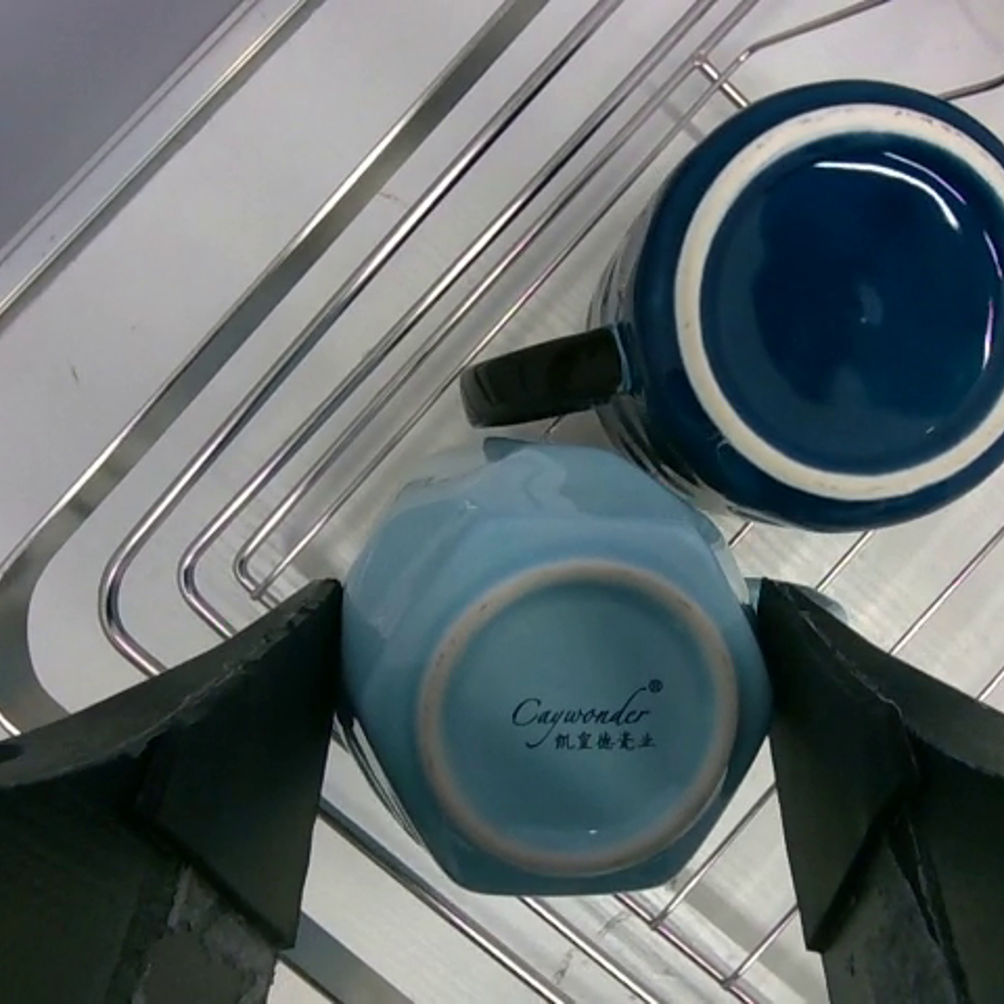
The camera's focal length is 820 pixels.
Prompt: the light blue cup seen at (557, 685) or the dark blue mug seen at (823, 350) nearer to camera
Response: the light blue cup

